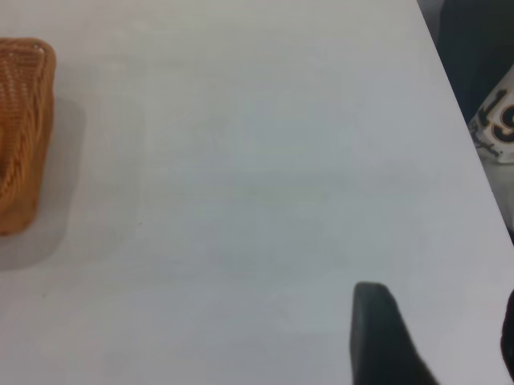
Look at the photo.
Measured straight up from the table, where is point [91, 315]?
about 0.0 centimetres

